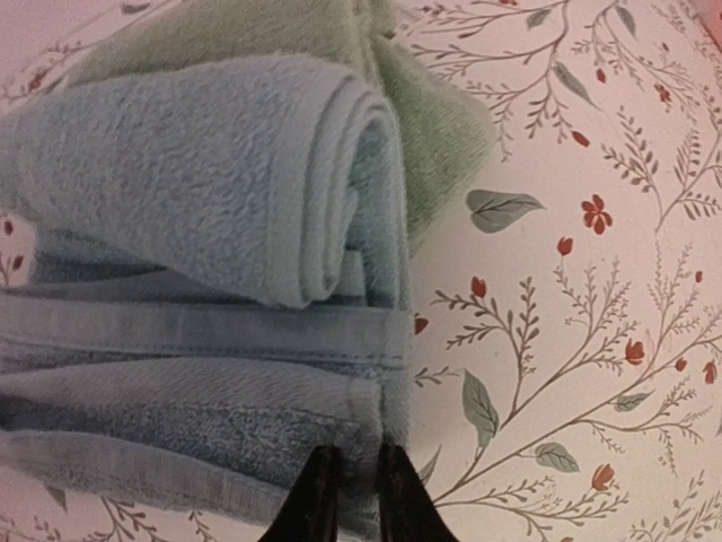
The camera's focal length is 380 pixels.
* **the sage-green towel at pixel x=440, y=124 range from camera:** 4.9 inches
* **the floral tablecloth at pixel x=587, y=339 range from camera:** 5.1 inches
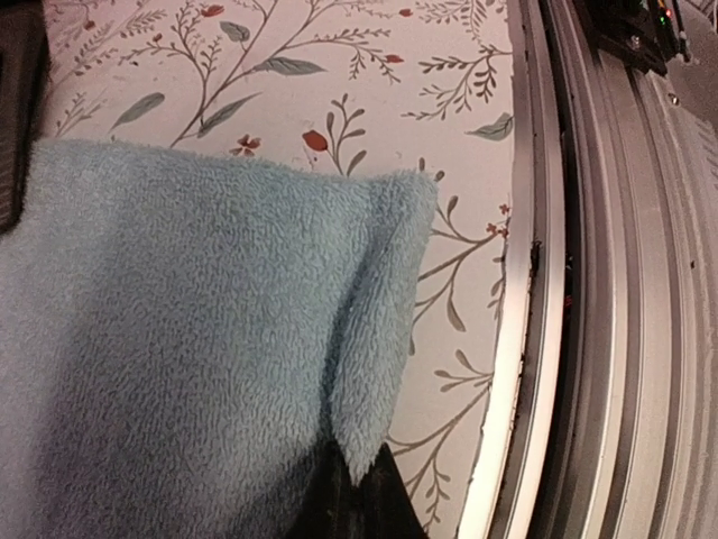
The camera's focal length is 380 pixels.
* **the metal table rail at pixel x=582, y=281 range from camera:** 5.5 inches
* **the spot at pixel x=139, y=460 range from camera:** 3.3 inches
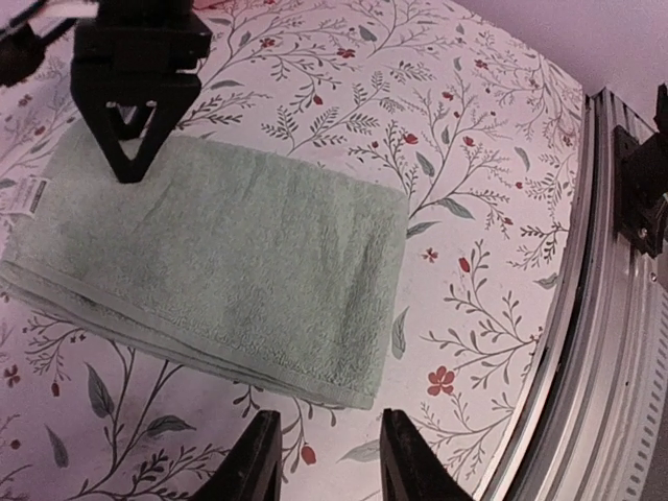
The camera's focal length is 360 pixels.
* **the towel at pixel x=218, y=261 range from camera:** 7.4 inches
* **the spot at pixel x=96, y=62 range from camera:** 4.9 inches
